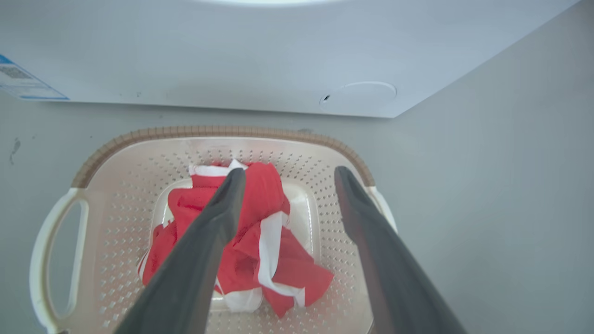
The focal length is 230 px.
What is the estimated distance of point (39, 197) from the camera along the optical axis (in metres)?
0.326

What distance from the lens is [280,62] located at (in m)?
0.264

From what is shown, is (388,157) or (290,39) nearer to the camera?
(290,39)

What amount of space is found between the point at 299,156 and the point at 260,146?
0.178ft

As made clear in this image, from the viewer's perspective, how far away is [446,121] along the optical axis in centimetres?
49.7

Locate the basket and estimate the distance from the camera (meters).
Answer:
(209, 131), 0.246 meters

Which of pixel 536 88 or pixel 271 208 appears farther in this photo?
pixel 536 88

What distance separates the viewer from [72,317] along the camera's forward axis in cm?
17.3

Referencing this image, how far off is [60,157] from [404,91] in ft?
1.750

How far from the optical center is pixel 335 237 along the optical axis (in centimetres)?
33.7

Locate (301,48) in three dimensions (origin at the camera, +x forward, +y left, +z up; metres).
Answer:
(0.240, -0.006, 0.119)

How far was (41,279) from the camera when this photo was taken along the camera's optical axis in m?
0.154

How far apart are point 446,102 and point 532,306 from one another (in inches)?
18.06

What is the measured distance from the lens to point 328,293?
1.042 feet

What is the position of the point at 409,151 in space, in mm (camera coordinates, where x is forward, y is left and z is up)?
(463, -230, 20)

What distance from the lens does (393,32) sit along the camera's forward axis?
21.8 cm

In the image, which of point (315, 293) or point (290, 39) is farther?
point (315, 293)

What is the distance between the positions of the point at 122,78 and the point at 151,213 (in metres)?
0.184
